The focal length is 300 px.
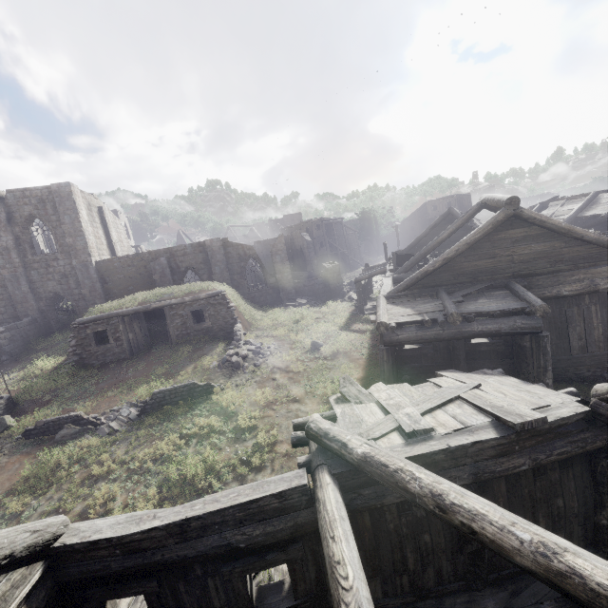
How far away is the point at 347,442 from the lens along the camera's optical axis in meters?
4.78

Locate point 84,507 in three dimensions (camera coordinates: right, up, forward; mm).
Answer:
(-6675, -6185, 9227)

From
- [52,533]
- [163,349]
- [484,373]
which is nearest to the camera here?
[52,533]

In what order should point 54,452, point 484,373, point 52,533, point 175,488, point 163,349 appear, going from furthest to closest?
point 163,349, point 54,452, point 175,488, point 484,373, point 52,533

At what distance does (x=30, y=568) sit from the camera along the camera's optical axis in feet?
13.9

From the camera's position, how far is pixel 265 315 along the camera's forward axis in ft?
74.9

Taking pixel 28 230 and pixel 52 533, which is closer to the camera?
pixel 52 533

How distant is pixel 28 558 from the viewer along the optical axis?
169 inches

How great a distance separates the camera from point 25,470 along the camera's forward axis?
1046 cm

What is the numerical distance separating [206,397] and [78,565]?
8.84m

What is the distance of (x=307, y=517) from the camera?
4656mm

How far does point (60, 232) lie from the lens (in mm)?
23312

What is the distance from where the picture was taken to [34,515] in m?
9.23

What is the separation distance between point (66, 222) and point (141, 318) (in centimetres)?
1174

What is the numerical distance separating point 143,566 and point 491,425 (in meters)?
5.94

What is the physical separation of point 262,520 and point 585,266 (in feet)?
40.3

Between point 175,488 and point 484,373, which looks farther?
point 175,488

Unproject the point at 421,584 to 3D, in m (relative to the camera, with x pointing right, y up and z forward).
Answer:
(2.09, -5.00, 5.41)

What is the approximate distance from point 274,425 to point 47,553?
7.32 metres

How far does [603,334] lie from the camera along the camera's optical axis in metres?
10.2

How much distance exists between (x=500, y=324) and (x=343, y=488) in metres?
7.21

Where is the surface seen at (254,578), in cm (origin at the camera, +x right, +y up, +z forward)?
(-107, -588, 652)

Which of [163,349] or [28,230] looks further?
[28,230]
